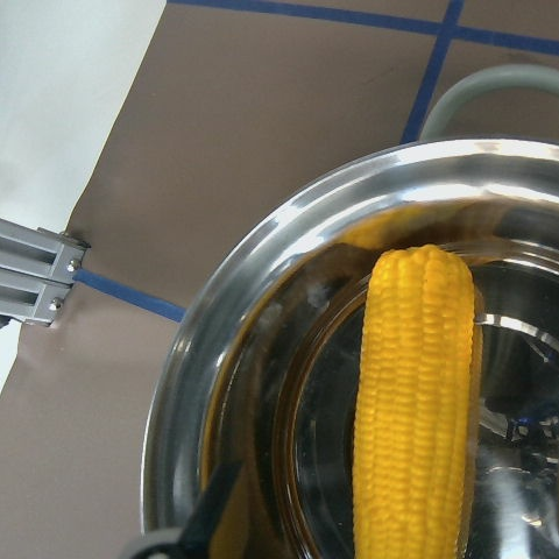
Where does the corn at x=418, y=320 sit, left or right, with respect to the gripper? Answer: Horizontally, the corn at x=418, y=320 is offset from the gripper to the right.
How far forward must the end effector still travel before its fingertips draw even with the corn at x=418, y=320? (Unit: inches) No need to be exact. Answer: Only counting the approach direction, the corn at x=418, y=320 is forward of the fingertip plane by 3 inches.
